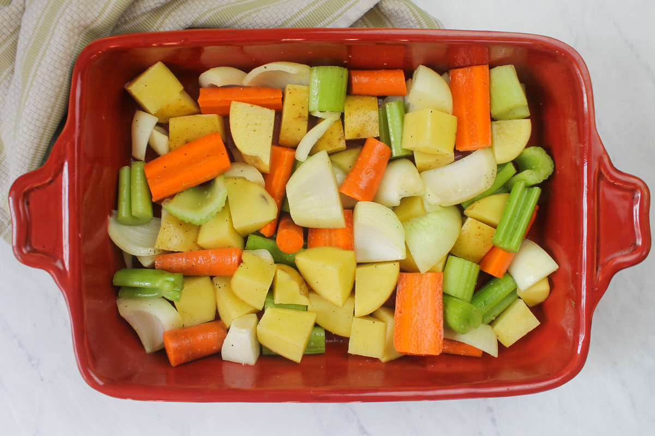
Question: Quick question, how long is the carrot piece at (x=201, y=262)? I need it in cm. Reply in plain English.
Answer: Around 5.3 cm long.

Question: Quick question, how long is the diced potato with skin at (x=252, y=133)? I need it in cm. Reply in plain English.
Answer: Around 4.5 cm long.

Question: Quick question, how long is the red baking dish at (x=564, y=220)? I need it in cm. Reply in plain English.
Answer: Around 36.7 cm long.

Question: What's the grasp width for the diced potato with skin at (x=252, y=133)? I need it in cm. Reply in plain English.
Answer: Looks like 2.6 cm.

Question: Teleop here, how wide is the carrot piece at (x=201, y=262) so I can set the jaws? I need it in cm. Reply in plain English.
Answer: Close to 1.6 cm.

